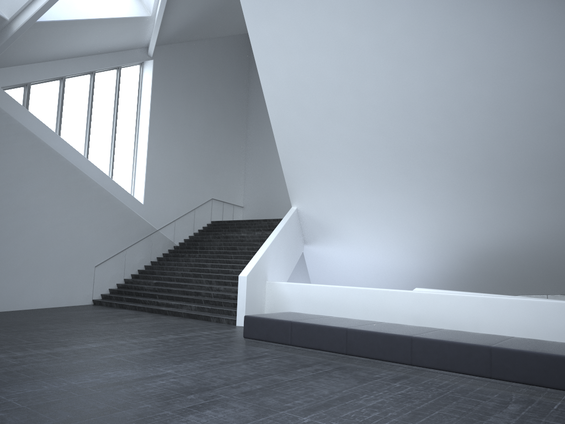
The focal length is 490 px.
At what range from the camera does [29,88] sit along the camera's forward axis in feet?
48.7

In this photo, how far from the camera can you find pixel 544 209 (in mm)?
11430

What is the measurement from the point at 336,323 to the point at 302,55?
23.0ft

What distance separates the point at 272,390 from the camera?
20.2 ft

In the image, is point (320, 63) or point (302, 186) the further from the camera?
point (302, 186)

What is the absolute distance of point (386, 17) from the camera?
10267 mm

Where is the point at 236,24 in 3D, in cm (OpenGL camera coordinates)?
(-230, 934, -2441)

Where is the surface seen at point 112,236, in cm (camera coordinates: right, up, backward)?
(-606, -86, -1748)

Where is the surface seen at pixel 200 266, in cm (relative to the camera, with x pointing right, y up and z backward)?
(-299, -197, -1772)

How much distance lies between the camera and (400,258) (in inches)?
650

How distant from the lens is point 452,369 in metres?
7.05

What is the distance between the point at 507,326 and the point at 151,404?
775 centimetres

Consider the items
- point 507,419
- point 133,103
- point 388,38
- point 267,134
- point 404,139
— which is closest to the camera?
point 507,419

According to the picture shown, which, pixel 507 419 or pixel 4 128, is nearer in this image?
pixel 507 419

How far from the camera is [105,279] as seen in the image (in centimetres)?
1710

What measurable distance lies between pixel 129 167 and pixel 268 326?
1223 centimetres

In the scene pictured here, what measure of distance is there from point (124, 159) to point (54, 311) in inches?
273

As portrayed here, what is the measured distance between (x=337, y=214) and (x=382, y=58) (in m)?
6.82

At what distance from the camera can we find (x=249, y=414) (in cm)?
513

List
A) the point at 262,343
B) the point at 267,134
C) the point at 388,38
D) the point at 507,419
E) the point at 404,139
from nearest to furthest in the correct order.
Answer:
the point at 507,419 → the point at 262,343 → the point at 388,38 → the point at 404,139 → the point at 267,134

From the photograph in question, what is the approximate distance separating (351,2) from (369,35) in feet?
2.65

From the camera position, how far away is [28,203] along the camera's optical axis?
14232 mm

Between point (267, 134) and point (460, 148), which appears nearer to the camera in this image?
point (460, 148)
